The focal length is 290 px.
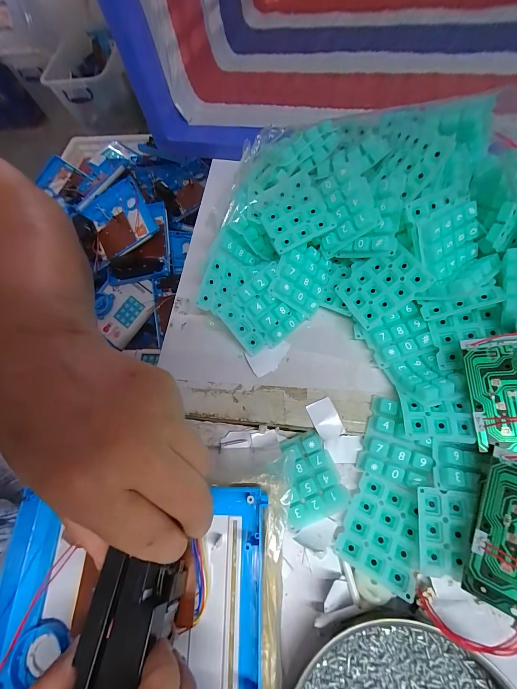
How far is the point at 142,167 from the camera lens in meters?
0.735

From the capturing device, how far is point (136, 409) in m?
0.137

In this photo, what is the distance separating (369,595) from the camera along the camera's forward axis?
0.608ft

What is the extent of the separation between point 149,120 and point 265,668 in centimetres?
50.7

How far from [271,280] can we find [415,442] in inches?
6.43

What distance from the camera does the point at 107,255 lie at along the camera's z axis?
578 mm

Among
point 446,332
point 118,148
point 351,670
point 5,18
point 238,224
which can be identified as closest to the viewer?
point 351,670

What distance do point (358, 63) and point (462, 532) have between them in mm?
568

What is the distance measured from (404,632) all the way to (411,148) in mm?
331

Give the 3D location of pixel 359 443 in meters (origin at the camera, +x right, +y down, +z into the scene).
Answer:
(0.078, 0.077, 0.225)

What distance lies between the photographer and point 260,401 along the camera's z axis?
23.8 centimetres

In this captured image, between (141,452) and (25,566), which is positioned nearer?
(141,452)

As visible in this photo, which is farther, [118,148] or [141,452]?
[118,148]

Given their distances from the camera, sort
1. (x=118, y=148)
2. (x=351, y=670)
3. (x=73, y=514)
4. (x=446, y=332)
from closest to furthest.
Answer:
(x=73, y=514), (x=351, y=670), (x=446, y=332), (x=118, y=148)

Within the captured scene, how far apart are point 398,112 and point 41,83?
6.250 feet

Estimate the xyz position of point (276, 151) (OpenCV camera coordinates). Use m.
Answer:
(0.016, -0.177, 0.269)

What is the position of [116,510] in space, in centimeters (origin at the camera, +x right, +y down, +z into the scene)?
(-5.9, 6.9, 12.2)

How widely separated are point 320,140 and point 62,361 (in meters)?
0.265

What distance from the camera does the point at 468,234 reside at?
0.224 meters

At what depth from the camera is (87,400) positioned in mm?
136

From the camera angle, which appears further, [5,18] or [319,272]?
[5,18]

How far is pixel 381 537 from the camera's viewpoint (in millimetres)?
198

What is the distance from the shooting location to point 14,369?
0.138m
